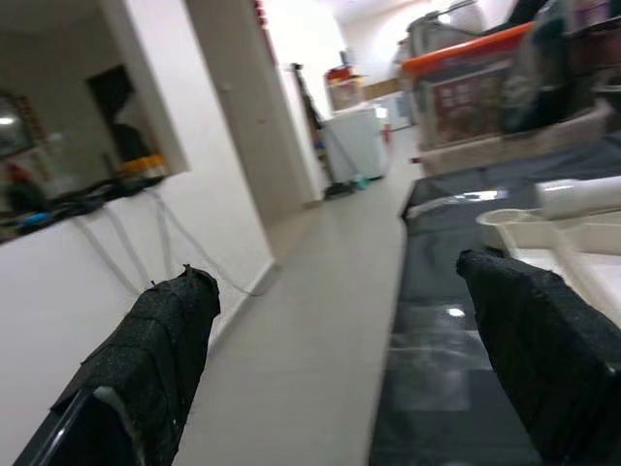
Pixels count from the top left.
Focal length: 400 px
<question>Point (436, 167) is it farther from camera than point (411, 341)? Reply YES or NO.</question>
<answer>YES</answer>
<question>What distance separates point (415, 220) from the camera?</question>
<answer>67.1 cm</answer>
<question>What depth does the camera see point (422, 108) at?</question>
<answer>118.5 cm</answer>
<question>Would point (592, 444) be farther from the viewpoint than point (500, 100)? Reply YES or NO.</question>
<answer>NO</answer>
<question>Range to point (562, 408)?</question>
<answer>6.7 cm</answer>
<question>Next, the distance between point (562, 408) and point (422, 108).</question>
<answer>122.3 cm</answer>
